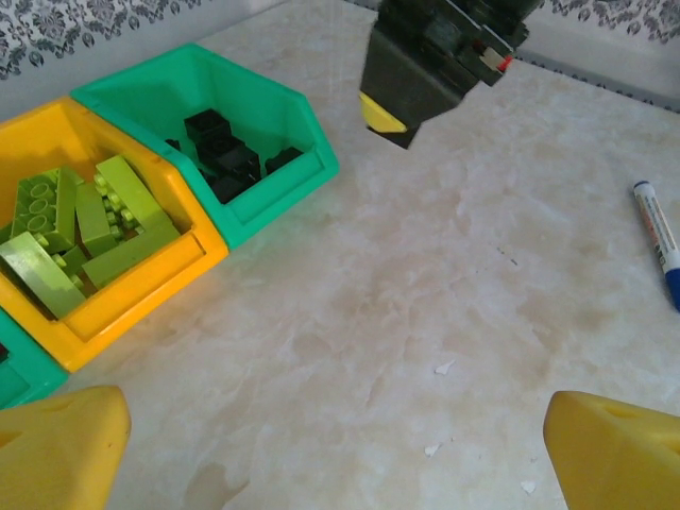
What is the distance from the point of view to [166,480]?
0.750 ft

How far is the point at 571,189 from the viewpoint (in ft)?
1.259

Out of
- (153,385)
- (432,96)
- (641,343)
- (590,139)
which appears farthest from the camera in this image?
(590,139)

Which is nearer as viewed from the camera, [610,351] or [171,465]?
[171,465]

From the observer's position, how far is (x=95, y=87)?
13.00 inches

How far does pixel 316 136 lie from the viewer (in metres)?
0.336

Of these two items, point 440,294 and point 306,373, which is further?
point 440,294

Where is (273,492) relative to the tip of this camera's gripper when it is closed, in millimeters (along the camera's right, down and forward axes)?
(-33, 93, 132)

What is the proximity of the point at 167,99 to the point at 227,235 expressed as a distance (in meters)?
0.178

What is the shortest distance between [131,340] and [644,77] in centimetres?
65.1

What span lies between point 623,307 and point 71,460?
346mm

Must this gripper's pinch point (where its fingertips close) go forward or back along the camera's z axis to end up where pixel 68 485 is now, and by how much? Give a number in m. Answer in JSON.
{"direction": "back", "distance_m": 0.019}

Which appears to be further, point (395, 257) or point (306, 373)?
point (395, 257)

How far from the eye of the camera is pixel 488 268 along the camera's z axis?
0.325m

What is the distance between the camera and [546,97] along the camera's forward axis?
0.484m

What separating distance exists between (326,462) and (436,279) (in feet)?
0.499

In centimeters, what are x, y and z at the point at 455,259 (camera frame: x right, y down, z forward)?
(9.7, 0.1, 33.0)

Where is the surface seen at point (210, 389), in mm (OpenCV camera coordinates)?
(-77, 82, 262)

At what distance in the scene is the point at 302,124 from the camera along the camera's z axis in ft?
1.107

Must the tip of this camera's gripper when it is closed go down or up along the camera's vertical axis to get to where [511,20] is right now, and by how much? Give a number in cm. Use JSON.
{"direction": "up", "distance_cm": 14.4}

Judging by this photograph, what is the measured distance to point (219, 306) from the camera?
0.982 ft

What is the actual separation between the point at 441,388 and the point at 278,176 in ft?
0.623

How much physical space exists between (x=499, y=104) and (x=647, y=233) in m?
0.210

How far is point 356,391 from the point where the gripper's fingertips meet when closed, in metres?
0.176

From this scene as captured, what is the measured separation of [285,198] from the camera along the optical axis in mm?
319

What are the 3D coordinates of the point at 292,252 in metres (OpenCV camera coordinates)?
(-0.032, -0.005, 0.331)

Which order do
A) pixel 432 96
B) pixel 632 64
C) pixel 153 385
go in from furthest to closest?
pixel 632 64
pixel 153 385
pixel 432 96
